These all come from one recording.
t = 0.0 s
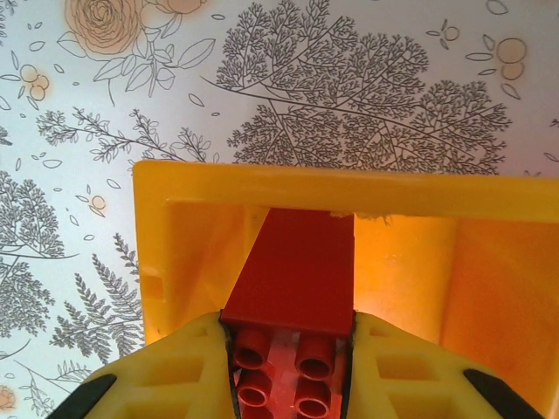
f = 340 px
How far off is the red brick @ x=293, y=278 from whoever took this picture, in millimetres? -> The depth is 92 mm.
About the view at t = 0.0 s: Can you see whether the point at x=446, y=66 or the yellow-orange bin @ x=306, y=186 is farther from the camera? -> The point at x=446, y=66 lies farther out.
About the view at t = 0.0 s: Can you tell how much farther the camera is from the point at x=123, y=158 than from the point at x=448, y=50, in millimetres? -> Close to 33 mm.
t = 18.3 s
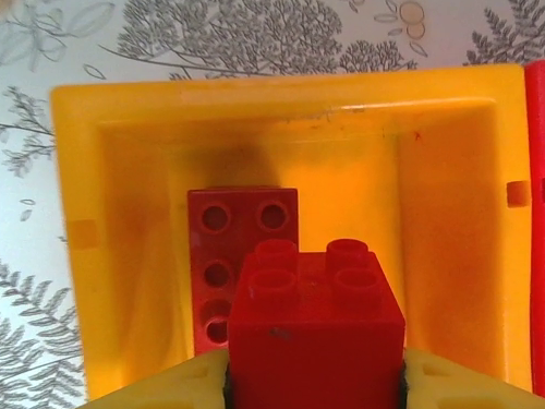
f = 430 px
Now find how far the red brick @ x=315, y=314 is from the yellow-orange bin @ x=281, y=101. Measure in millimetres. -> The distance is about 55 mm.
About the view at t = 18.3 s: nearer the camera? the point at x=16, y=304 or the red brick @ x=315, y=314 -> It's the red brick @ x=315, y=314.
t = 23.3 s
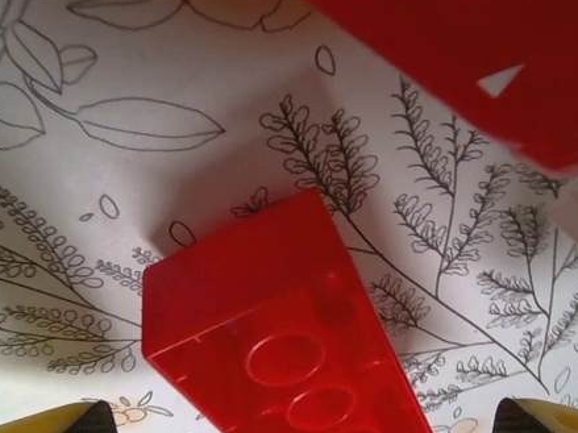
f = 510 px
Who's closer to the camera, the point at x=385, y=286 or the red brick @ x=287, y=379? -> That would be the red brick @ x=287, y=379.
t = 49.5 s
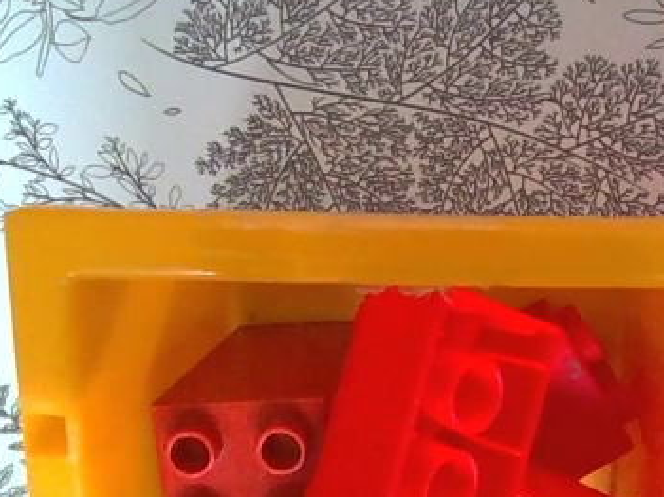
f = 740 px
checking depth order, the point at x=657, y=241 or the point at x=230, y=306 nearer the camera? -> Should be the point at x=657, y=241.
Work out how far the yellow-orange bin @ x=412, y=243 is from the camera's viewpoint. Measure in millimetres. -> I'd say 105 mm.
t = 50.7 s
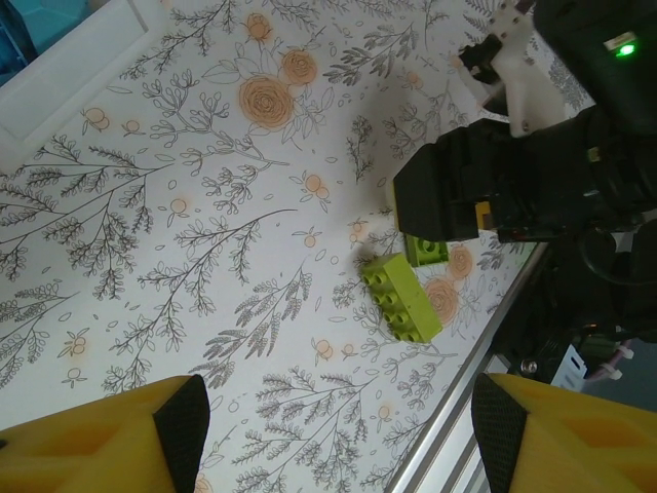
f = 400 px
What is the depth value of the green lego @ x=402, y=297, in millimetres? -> It's about 273 mm away.
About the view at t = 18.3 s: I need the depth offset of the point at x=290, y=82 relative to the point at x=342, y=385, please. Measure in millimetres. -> By about 32 mm.
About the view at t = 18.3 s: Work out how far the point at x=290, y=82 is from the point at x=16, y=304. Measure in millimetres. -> Straight line: 151 mm.
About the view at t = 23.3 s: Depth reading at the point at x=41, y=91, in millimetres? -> It's 70 mm away.
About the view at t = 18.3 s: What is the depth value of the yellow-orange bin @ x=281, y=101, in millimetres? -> Somewhere near 105 mm.
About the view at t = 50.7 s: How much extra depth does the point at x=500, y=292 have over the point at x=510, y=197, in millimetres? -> 143 mm farther.
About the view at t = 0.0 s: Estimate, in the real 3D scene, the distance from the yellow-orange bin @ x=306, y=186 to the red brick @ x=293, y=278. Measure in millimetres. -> About 26 mm apart.
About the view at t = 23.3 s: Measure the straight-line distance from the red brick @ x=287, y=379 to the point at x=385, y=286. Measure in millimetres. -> roughly 34 mm
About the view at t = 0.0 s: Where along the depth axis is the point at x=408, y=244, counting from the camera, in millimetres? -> Roughly 157 mm.
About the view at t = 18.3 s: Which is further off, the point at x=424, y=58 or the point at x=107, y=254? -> Probably the point at x=424, y=58.
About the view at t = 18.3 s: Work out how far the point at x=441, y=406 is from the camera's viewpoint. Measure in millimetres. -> Its depth is about 65 mm.
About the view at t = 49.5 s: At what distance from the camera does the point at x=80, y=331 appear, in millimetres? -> Depth: 116 mm.
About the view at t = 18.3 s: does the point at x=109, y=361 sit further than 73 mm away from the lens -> Yes.
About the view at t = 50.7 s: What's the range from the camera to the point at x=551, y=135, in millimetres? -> That's 206 mm.
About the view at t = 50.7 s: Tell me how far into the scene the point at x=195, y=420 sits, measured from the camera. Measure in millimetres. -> It's 87 mm away.
